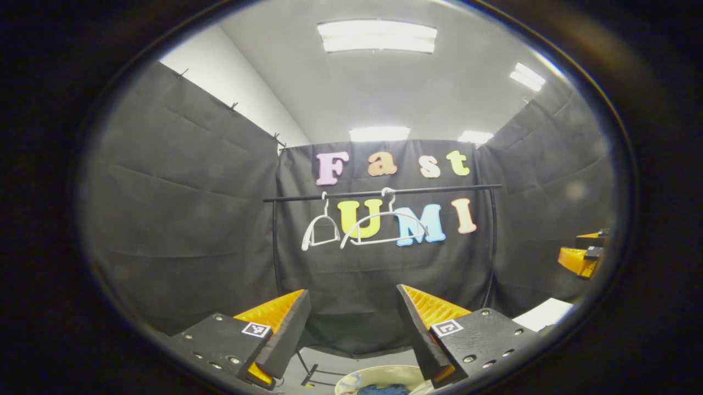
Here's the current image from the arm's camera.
Q1. how far point (435,144) from point (234,119)
(in centimetres) No need to be exact.
A1. approximately 159 cm

Q2. Does point (366,152) appear deeper in the image than point (217,259)?
A2. yes

Q3. Please tell me the depth of point (455,288) as seen from the camera. (in centimetres) No need to be exact.
A3. approximately 89 cm

Q4. Quick check: how far is point (412,96) from point (240,90) (centimetres)? No need to be exact.
A4. approximately 220 cm

Q5. How far from point (217,259) is point (366,152) (centimetres)? No need to be exact.
A5. approximately 138 cm

